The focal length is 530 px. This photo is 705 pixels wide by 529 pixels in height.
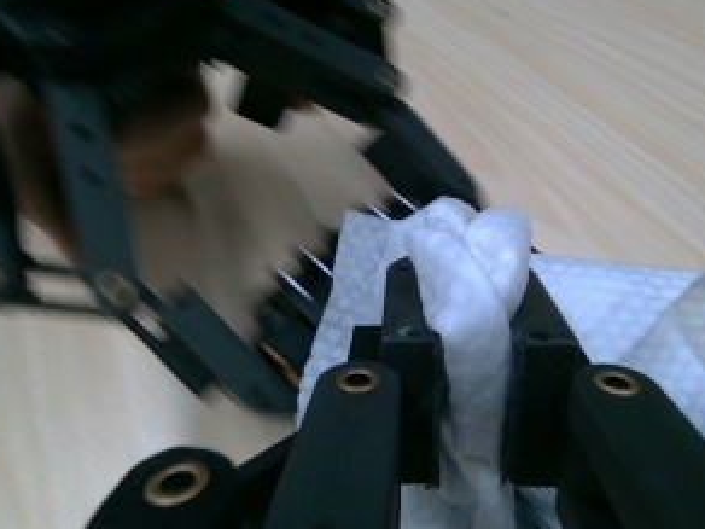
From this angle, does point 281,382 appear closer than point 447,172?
Yes

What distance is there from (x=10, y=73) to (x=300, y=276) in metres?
0.08

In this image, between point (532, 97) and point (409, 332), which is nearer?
point (409, 332)

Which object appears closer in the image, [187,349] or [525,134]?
[187,349]

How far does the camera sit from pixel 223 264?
0.629 ft

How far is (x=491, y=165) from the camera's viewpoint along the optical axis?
209mm

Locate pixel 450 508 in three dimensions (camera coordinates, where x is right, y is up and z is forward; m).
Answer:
(0.016, -0.039, 0.084)

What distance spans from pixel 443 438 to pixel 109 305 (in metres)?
0.07

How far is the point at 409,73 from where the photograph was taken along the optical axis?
0.859 ft

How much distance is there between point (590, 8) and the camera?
11.35 inches

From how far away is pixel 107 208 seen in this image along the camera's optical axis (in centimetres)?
11.5

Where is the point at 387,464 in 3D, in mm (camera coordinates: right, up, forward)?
(4, -21, 54)

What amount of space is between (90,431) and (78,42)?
103mm

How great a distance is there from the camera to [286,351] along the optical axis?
0.11 metres

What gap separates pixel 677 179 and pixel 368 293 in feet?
0.51

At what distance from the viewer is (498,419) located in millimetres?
76

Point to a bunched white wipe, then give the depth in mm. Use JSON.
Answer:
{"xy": [472, 269], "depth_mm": 79}

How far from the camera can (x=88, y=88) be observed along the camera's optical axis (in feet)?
0.40
